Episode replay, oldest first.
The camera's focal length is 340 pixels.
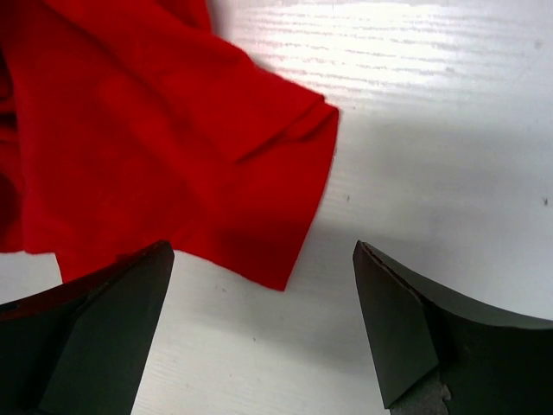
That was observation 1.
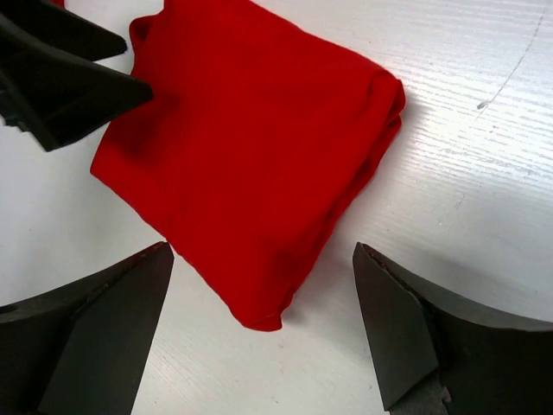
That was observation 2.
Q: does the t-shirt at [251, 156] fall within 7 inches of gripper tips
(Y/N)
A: Y
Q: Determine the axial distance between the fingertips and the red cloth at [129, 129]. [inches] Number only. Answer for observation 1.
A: 1.7
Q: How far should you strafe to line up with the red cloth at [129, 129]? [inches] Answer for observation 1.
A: left 2.4
